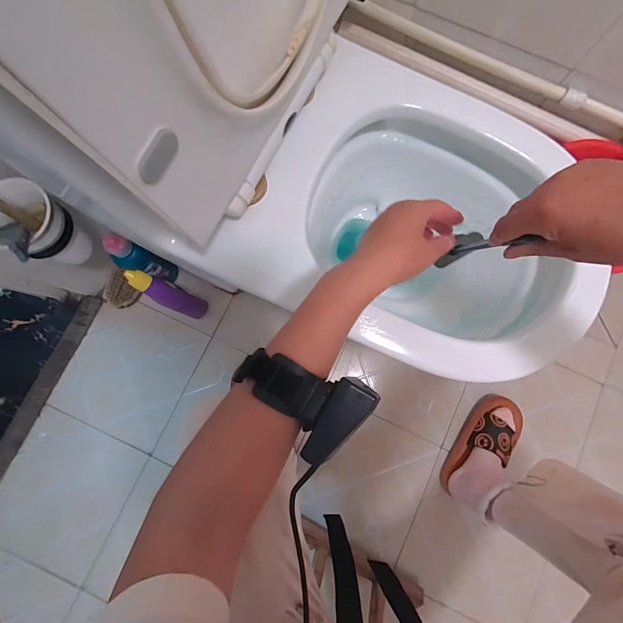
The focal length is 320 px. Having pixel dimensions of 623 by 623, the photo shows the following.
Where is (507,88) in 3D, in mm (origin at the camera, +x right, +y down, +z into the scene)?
(381, -432, 621)

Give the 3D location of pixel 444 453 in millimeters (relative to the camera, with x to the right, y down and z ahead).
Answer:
(307, 327, 737)

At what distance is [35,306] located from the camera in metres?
0.702

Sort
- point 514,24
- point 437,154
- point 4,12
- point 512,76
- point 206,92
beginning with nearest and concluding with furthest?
point 4,12 < point 206,92 < point 437,154 < point 514,24 < point 512,76

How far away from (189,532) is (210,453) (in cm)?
4.7

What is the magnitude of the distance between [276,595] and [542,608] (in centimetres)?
73.5

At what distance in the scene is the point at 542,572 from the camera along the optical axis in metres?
0.685

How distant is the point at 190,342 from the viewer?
0.755 metres

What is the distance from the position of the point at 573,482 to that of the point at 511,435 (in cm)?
17.3

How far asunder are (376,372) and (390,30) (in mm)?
715

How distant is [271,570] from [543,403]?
73.7 cm

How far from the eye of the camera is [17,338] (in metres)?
0.686

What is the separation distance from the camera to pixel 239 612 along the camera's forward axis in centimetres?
26.4

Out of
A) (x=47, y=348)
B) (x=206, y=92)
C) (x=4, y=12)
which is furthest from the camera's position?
(x=47, y=348)

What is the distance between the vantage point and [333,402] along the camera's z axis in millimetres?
243

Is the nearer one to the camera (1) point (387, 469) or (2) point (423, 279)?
(2) point (423, 279)

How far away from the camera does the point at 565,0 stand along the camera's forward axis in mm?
503

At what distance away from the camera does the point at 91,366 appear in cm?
71.9

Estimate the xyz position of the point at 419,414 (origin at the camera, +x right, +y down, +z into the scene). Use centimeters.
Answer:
(25.6, 24.4, 75.9)

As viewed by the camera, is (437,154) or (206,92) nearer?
(206,92)

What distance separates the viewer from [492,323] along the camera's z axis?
46.9cm

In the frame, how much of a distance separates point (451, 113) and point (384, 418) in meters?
0.623

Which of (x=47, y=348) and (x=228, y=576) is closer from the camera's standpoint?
(x=228, y=576)
